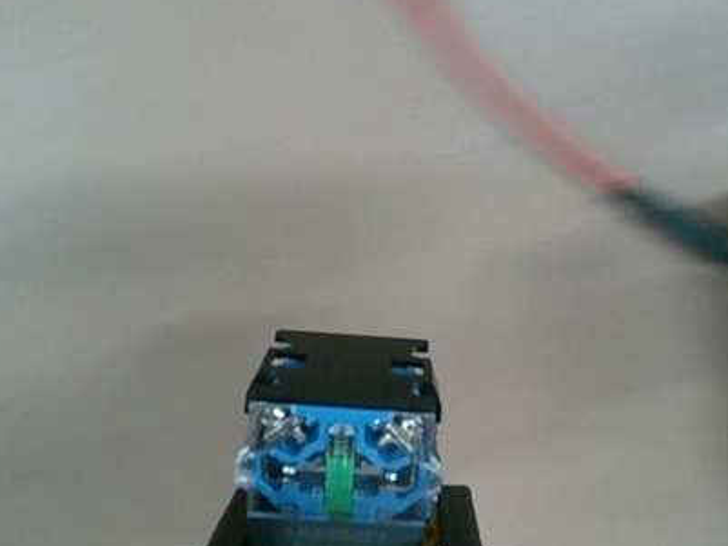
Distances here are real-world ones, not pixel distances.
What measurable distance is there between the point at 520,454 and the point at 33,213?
0.19m

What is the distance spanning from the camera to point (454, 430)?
253mm

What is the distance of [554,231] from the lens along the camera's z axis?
9.13 inches

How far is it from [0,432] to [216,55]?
0.510 feet

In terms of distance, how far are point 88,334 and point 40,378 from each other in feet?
0.08

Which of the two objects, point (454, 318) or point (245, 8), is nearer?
point (245, 8)

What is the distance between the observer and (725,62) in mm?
215

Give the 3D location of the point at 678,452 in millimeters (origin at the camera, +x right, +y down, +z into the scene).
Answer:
(115, 66, 253)

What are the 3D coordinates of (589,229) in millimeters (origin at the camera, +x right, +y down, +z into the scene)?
(75, -15, 231)

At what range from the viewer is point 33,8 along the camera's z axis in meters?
0.22

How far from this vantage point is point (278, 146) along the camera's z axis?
0.23m

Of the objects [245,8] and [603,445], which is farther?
[603,445]

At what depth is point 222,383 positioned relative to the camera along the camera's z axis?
0.822ft

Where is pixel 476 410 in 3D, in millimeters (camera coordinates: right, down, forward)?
(40, 49, 251)

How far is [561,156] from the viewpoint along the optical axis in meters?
0.23

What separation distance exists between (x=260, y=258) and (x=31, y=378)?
0.305 ft

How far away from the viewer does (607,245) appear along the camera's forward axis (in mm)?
233

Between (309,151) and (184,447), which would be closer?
(309,151)

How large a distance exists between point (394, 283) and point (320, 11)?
0.09 m

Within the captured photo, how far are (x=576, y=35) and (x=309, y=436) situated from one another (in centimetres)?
15.5

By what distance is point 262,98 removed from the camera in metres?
0.22
